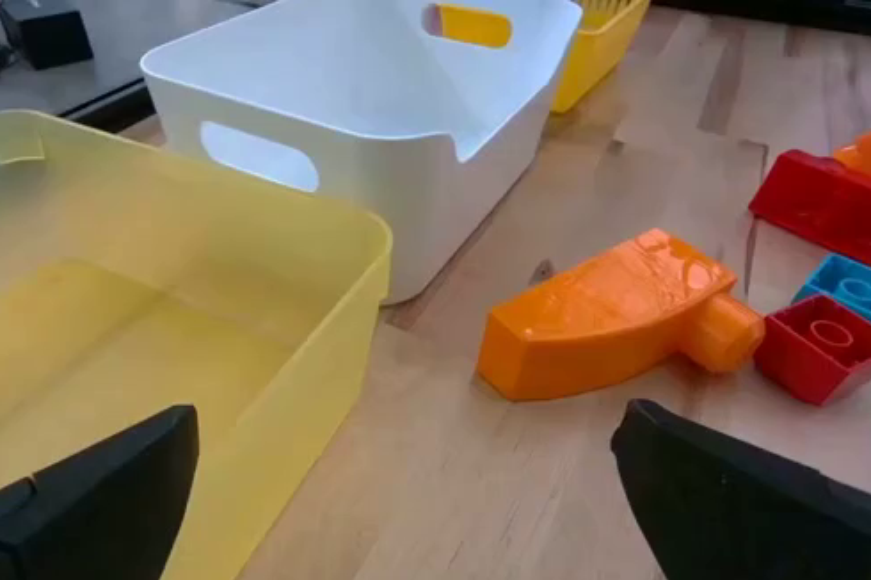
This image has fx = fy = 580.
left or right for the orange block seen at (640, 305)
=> right
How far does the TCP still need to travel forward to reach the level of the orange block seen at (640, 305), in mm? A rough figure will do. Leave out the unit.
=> 97
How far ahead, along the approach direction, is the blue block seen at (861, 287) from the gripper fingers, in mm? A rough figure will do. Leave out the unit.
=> 118
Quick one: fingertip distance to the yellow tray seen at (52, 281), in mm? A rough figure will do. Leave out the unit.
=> 210
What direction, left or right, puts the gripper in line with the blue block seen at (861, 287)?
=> right
